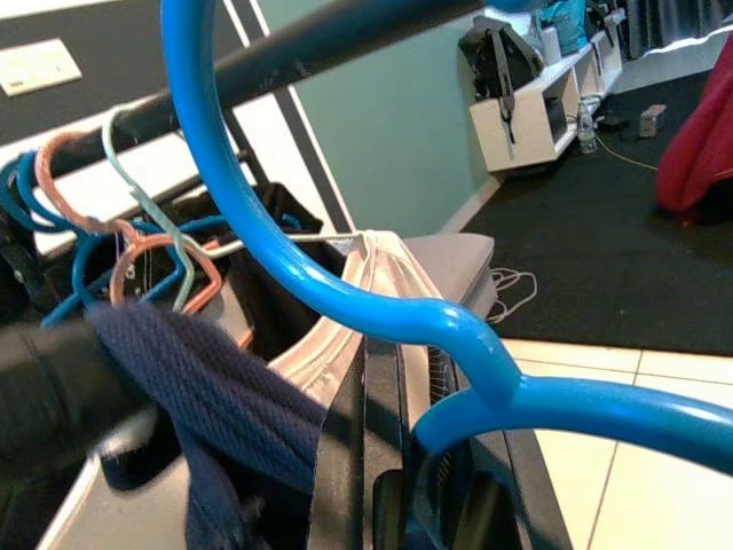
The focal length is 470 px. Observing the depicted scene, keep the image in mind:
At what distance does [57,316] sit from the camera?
28.7cm

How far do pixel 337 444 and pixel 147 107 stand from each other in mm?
210

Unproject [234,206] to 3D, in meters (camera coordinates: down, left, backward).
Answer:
(-0.009, 0.020, -0.068)

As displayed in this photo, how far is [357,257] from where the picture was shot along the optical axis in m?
0.317

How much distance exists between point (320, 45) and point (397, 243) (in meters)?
0.177

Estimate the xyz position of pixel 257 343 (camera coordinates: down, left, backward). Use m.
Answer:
(0.055, 0.082, -0.340)

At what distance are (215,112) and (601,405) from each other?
6.6 cm

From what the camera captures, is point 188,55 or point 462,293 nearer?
point 188,55

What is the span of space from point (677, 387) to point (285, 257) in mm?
1091

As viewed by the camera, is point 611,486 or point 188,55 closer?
point 188,55

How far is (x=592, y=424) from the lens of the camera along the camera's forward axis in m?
0.057

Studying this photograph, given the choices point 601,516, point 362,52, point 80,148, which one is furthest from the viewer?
point 601,516

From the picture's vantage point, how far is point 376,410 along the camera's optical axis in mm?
74

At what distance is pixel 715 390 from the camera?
2.952 ft

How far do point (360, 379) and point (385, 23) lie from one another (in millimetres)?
112

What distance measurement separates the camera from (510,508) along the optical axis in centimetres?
6.3

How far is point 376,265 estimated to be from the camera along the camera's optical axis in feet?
1.013

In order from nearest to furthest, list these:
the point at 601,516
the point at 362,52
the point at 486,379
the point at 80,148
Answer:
the point at 486,379 → the point at 362,52 → the point at 80,148 → the point at 601,516

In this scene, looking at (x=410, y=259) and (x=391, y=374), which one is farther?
(x=410, y=259)

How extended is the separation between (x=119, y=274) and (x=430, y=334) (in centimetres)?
26.7

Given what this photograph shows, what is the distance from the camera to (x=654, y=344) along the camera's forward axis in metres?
1.019

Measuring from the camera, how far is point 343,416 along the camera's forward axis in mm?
75

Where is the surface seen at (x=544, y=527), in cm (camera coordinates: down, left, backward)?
(3.5, -2.4, -6.2)
